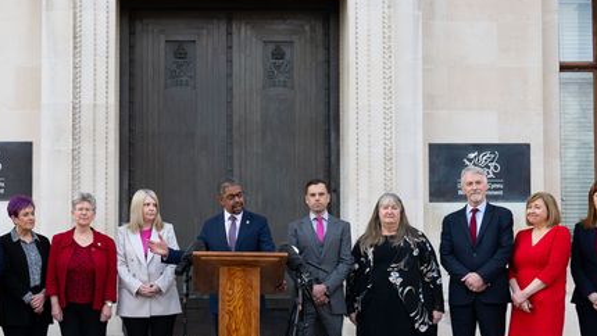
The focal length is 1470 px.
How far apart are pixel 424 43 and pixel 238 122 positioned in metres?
2.00

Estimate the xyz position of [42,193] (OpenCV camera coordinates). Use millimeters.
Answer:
(-2375, 238, 13640)

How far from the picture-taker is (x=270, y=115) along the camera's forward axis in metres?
14.6

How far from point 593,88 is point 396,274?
4213 millimetres

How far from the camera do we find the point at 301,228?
11787mm

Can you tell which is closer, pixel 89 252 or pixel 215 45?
pixel 89 252

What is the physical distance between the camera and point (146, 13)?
577 inches

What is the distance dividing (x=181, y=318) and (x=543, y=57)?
444cm

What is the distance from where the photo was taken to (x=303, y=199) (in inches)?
574

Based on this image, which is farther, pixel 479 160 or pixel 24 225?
pixel 479 160

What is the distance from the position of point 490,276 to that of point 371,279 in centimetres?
93

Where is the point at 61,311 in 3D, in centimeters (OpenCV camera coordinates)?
(-187, 114, 1165)

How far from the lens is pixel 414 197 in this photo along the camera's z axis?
13.8 metres

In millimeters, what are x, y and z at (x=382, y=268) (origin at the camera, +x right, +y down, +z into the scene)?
(661, 792, 11627)

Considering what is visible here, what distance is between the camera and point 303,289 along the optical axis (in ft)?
37.0

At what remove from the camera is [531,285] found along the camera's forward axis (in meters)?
11.5

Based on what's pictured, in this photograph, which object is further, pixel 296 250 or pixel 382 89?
pixel 382 89

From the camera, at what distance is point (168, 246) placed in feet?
38.7

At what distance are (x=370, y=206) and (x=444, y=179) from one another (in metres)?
0.84

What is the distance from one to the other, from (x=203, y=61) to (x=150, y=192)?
9.57ft

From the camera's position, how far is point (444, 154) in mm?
14061
